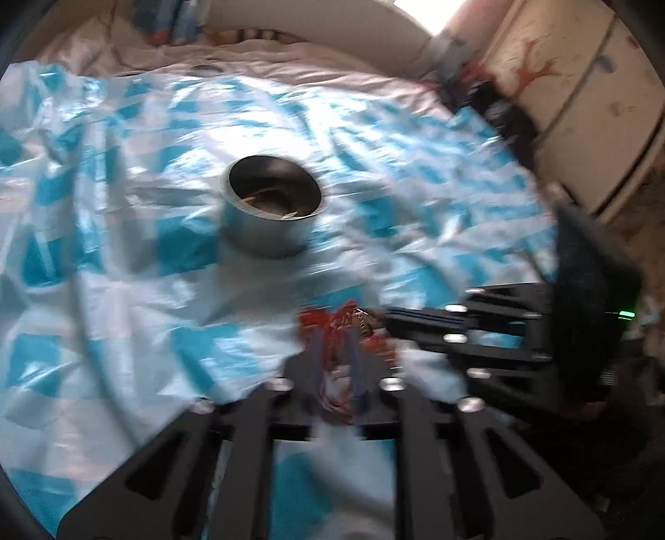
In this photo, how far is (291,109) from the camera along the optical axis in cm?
44.8

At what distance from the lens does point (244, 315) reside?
189mm

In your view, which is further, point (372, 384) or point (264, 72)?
point (264, 72)

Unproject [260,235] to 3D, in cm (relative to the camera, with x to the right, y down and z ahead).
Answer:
(-5.8, -2.9, 20.6)

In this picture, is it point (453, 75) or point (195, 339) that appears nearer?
point (195, 339)

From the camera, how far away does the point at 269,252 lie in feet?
0.732

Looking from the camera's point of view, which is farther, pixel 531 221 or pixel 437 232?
pixel 531 221

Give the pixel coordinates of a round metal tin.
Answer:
(270, 212)

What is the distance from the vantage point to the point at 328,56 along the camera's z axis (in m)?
0.777

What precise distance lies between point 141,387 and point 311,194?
22.3cm

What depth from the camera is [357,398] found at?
77 millimetres

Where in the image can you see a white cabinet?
[582,104]

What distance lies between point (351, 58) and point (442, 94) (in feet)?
1.568

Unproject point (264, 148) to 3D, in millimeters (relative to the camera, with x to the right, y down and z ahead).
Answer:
(-93, -173, 324)

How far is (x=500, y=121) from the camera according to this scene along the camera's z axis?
72.9 centimetres

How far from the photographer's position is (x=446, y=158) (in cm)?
56.9

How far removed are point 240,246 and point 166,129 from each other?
22.5cm

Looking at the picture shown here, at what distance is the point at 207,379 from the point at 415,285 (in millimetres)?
216

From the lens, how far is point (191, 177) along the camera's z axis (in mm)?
228
